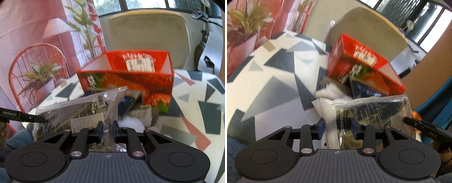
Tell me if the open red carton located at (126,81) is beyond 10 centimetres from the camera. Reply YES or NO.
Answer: YES.
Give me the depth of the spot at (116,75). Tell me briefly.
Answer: 28.0 centimetres, roughly.
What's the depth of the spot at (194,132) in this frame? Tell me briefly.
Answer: I'd say 19.6 centimetres.
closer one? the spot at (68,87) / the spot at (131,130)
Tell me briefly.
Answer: The spot at (131,130) sits closer.
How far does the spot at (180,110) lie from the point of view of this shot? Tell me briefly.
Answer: Roughly 27.1 centimetres from the viewpoint.
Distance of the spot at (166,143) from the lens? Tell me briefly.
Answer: Looks like 6.2 centimetres.
